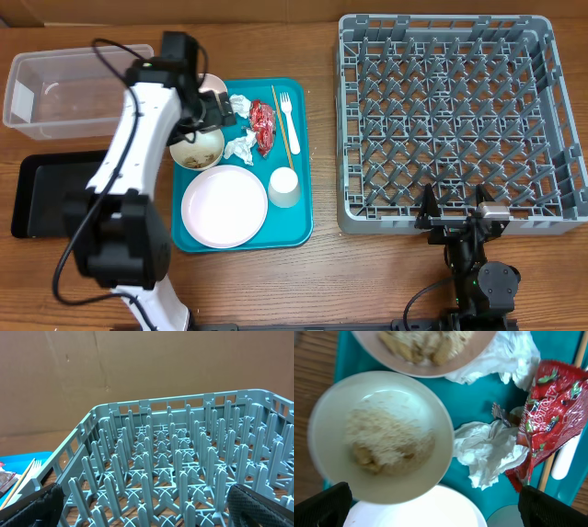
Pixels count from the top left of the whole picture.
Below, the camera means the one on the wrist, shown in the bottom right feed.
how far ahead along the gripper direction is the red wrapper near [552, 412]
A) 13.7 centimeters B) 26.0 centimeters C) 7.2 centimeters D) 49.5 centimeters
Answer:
C)
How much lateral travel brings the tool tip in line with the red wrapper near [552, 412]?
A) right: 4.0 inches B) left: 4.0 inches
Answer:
A)
